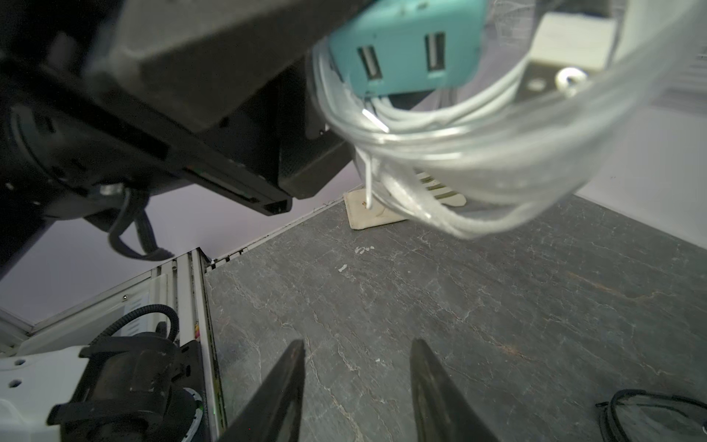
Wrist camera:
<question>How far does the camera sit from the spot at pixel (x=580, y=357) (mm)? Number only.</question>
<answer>307</answer>
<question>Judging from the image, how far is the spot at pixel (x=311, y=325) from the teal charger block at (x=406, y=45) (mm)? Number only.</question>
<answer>388</answer>
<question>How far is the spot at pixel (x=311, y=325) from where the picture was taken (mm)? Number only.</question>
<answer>384</answer>
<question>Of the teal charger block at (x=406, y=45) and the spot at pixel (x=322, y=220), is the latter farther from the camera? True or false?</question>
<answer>True</answer>
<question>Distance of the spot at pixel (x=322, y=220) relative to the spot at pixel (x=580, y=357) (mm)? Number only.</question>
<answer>461</answer>
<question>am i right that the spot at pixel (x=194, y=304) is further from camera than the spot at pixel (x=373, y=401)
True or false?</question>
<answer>True</answer>
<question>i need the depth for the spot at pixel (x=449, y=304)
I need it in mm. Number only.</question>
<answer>379</answer>
